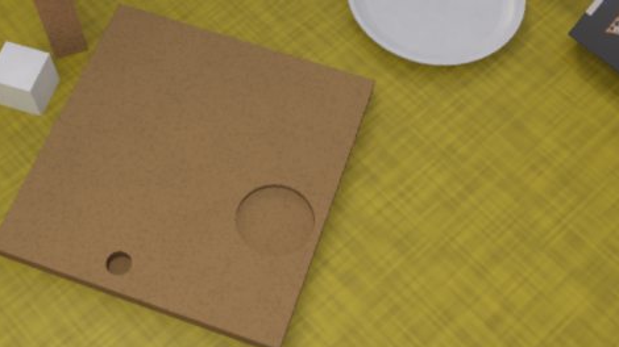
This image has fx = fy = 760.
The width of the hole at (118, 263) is 1.7 cm.
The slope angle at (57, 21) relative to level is 90°.
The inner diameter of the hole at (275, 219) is 5.4 cm.
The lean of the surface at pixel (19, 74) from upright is 90°.
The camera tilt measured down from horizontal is 62°.
